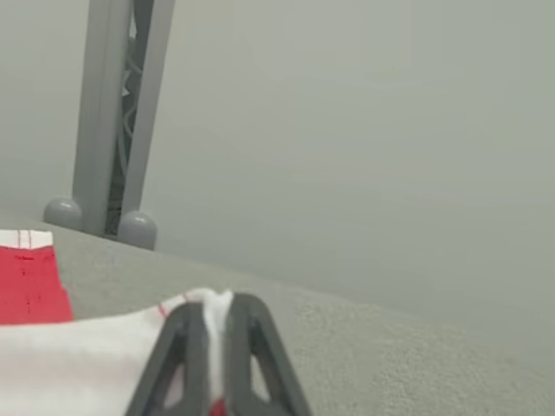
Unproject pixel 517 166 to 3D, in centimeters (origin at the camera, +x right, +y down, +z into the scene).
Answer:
(21.0, -3.5, 61.8)

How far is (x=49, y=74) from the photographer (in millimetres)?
599

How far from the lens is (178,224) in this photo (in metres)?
0.666

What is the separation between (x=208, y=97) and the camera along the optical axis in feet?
2.006

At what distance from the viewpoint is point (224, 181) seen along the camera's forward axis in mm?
644

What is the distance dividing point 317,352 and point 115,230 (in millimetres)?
411

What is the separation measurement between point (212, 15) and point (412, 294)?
13.02 inches

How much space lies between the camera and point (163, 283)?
1.096 ft

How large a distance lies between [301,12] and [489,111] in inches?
7.20

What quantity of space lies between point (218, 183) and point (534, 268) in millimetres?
312

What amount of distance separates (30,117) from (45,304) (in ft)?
1.254

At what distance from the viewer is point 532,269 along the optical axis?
658mm

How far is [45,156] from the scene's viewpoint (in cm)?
63.1

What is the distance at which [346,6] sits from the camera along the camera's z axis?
0.572m

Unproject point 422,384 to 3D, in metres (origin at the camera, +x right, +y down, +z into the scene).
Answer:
(0.066, 0.083, 0.311)

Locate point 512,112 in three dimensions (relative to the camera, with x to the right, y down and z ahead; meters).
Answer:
(0.198, -0.080, 0.600)

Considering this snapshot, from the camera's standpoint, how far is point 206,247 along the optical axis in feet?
2.202
